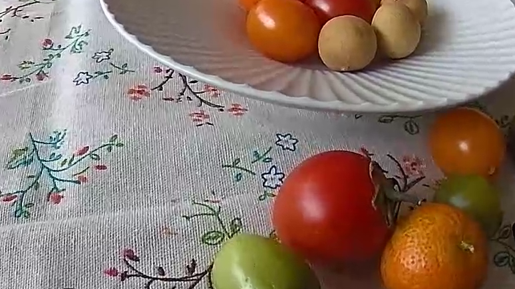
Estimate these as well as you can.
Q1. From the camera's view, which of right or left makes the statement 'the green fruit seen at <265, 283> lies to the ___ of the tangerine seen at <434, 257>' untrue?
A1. right

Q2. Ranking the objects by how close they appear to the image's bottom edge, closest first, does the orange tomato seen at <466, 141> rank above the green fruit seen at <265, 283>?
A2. no

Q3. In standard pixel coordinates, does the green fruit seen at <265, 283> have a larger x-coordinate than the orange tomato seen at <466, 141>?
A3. no

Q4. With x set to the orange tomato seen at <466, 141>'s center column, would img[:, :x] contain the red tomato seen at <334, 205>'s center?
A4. yes

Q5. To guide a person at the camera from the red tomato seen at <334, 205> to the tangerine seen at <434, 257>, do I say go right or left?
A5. right

